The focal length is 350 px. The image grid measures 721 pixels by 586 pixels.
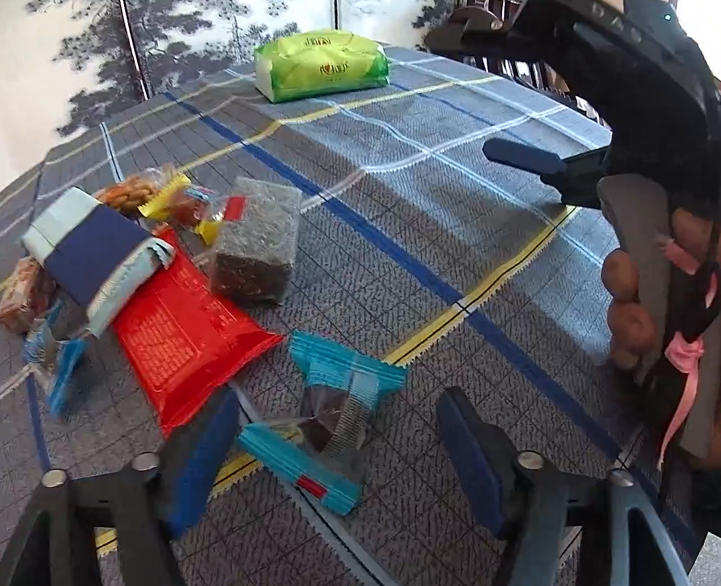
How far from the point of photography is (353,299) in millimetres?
161

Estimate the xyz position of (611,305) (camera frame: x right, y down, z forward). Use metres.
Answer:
(0.111, 0.005, 0.124)

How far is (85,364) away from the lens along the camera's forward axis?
0.13 metres

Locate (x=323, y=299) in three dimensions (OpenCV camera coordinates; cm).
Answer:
(-1.7, 0.3, 16.1)

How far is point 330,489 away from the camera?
0.10m

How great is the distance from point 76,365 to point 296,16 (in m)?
0.81

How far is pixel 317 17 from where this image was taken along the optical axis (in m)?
0.63

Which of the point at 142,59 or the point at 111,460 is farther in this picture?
the point at 142,59

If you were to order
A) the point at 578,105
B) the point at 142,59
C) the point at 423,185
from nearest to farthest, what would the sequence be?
the point at 423,185
the point at 142,59
the point at 578,105

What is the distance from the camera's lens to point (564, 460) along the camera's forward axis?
11.2cm

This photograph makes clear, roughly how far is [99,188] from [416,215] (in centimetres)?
26.9

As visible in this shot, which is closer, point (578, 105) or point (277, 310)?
point (277, 310)

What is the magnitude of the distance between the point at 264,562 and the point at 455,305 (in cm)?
13.5

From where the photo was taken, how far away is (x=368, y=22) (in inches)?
28.45

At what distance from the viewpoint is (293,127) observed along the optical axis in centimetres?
26.0

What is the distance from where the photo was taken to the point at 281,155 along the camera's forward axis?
243mm

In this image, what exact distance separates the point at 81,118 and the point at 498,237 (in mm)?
672

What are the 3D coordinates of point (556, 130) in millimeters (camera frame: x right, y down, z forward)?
(220, -181, 310)

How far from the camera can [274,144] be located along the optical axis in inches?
9.94

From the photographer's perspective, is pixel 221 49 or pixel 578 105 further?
pixel 578 105

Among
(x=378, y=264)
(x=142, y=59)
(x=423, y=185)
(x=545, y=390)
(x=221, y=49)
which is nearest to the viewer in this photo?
(x=545, y=390)

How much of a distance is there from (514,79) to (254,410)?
1.11m
